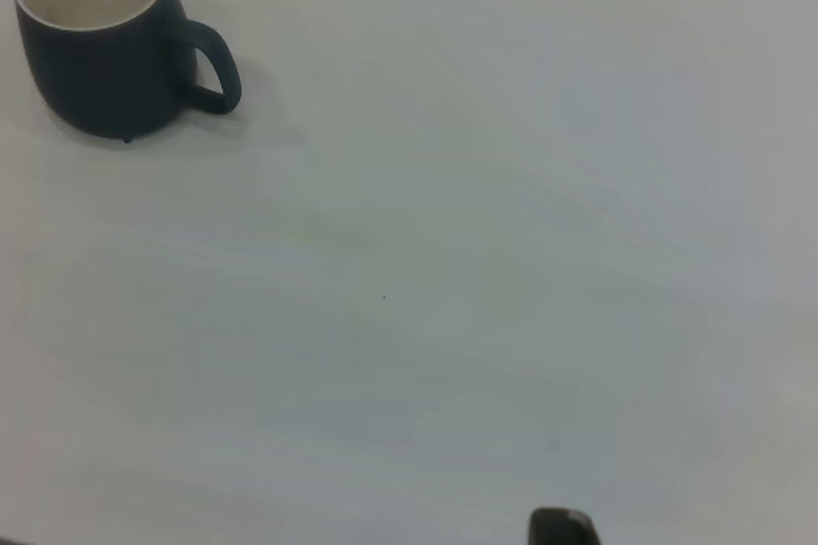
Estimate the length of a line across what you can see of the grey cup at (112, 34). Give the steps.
Physical size ≈ 9.2 cm
Edge pixels: (26, 60), (184, 13)
Size in the image = √((184 - 26)² + (60 - 13)²) = 165 px
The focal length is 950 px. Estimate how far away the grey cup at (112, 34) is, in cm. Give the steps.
Depth = focal length · physical size / size in the image = 950 · 9.2 / 165 = 53.0 cm
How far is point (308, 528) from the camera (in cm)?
46.7
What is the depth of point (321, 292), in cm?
53.2
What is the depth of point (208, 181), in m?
0.567
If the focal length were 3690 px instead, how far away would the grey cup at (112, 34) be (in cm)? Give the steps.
Depth = focal length · physical size / size in the image = 3690 · 9.2 / 165 = 205.7 cm
